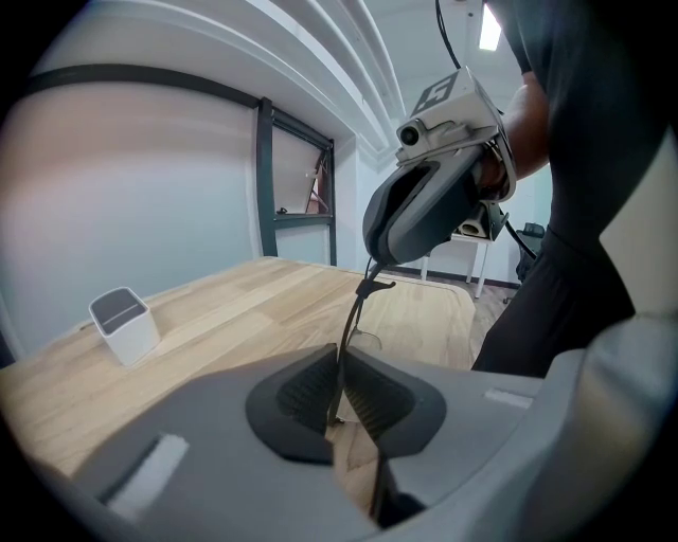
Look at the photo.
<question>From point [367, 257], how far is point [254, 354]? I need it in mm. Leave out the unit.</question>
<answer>2061</answer>
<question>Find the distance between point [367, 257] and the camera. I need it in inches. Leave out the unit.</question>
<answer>85.3</answer>
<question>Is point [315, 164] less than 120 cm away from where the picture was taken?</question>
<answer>Nope.</answer>
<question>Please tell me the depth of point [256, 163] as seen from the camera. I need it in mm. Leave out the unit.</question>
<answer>901</answer>
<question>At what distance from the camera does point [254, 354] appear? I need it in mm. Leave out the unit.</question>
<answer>190</answer>
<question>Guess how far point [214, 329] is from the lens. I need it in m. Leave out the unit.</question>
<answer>0.228</answer>
